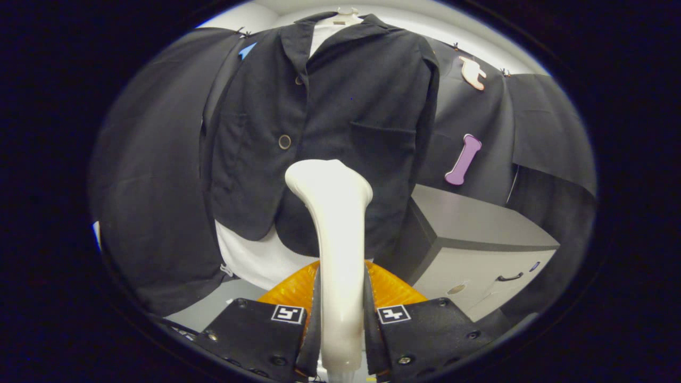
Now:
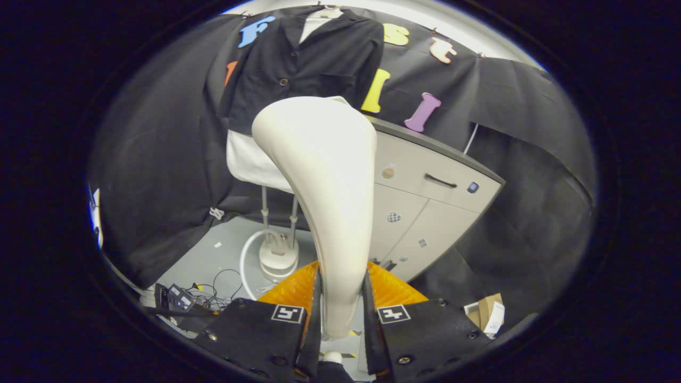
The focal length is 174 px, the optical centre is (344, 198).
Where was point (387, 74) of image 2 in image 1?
hidden
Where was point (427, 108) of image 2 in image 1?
[468, 154]
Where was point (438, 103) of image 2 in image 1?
[479, 145]
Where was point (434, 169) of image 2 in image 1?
[509, 270]
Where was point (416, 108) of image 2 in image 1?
[457, 156]
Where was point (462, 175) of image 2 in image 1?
[527, 259]
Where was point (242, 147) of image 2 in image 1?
[237, 246]
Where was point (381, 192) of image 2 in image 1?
hidden
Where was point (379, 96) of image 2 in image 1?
hidden
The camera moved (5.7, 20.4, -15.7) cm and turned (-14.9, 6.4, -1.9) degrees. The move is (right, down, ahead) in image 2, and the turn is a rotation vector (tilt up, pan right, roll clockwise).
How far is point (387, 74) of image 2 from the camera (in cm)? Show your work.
Match in image 1: hidden, so can't triangulate
Depth ≈ 66.3 cm
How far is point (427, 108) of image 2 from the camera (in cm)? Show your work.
Match in image 1: (468, 154)
Lens distortion: too large to triangulate
Depth ≈ 80.7 cm
